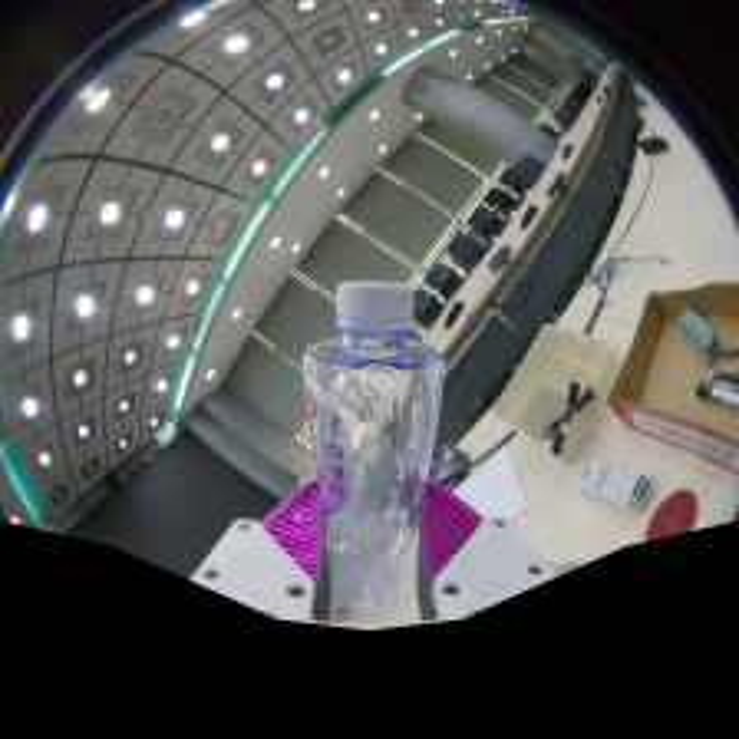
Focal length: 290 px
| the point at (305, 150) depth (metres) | 2.65 |
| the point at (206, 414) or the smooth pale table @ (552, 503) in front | smooth pale table @ (552, 503) |
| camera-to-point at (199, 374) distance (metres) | 4.12 |
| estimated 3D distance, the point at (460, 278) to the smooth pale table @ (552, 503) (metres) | 4.92 |
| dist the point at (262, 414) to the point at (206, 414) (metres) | 1.21 |
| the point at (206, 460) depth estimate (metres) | 4.20 |
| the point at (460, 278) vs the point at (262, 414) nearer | point at (460, 278) |
